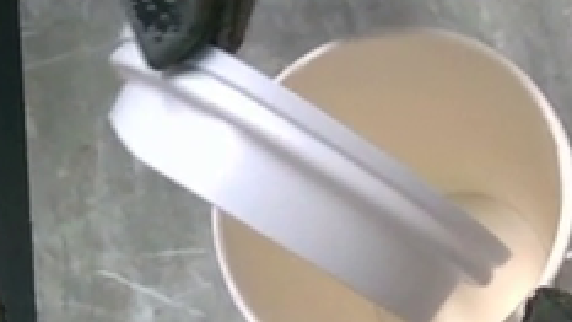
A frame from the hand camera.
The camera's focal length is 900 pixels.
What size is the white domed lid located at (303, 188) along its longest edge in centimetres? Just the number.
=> 7.4
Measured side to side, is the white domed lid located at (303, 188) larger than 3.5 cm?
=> no
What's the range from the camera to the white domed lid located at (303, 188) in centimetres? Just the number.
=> 14.3
